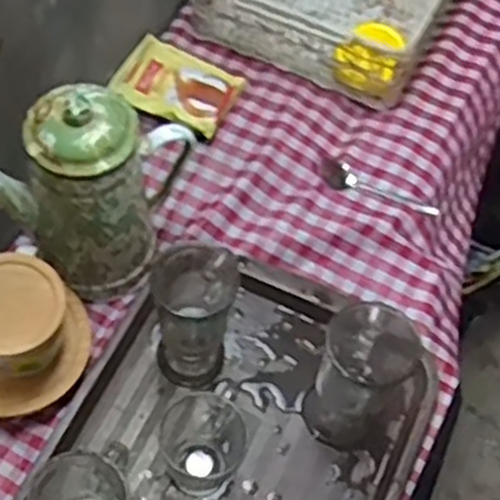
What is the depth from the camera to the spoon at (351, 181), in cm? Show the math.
Edge pixels: (323, 161), (435, 216)
True span across the line of sight: about 13.2 cm
Span in the image = sqrt((435 - 323)^2 + (216 - 161)^2) = 125 px
Focal length: about 750 px
Depth = focal length * true span / span in the image = 750 * 13.2 / 125 = 79.2 cm
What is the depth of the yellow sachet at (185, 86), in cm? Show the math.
Edge pixels: (123, 62), (229, 112)
True span across the line of sight: about 13.0 cm
Span in the image = sqrt((229 - 123)^2 + (112 - 62)^2) = 117 px
Depth = focal length * true span / span in the image = 750 * 13.0 / 117 = 83.3 cm
